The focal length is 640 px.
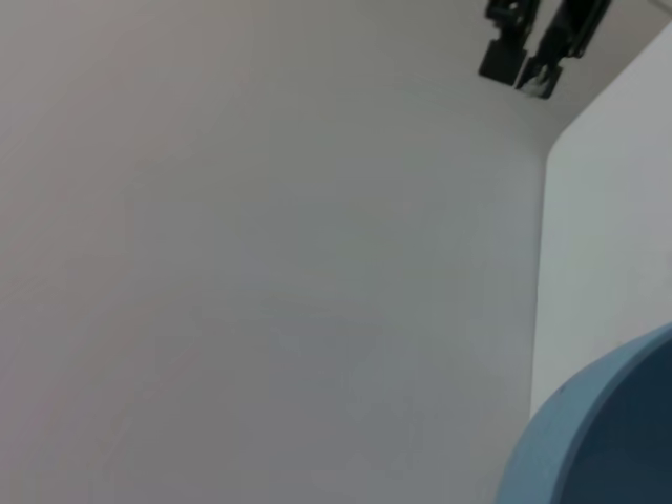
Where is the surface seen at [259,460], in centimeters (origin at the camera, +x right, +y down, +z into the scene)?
(-4.4, 13.0, 40.6)

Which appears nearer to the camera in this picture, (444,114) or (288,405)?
(288,405)

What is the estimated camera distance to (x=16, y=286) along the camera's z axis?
0.42 metres

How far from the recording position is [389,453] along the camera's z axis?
1.439 feet

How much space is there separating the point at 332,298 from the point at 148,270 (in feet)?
0.46

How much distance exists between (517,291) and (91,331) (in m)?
0.36

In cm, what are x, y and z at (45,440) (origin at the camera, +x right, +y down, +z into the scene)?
(-16.8, 11.1, 38.4)

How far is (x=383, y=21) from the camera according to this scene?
0.69 metres

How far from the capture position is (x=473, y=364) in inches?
20.10

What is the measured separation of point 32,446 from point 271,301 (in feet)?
0.60

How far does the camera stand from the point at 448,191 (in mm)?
599

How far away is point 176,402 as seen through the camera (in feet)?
1.38

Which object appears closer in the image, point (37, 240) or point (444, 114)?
point (37, 240)

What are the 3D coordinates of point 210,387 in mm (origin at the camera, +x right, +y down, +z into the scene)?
(-80, 90, 432)

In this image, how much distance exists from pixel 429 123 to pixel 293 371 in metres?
0.31

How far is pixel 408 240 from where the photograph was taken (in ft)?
1.81

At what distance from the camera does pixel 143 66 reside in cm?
55.1

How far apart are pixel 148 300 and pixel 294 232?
5.11 inches

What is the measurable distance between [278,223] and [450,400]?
0.633 feet

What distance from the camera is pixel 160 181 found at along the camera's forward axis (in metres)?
0.50
